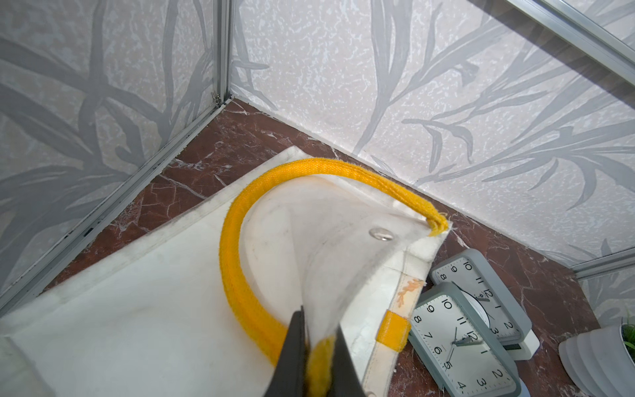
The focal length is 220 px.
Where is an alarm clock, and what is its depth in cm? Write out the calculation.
Position in the image: (470, 366)
Edges: (431, 374), (489, 330)
Span in the image = √((489 − 431)² + (374 − 330)²) = 73 px
Real span ≈ 11.0 cm
Depth = focal length × real span ÷ span in the image = 220 × 11.0 ÷ 73 = 33.2 cm
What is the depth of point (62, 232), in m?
0.327
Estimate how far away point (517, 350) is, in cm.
39.0
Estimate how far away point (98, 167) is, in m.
0.346
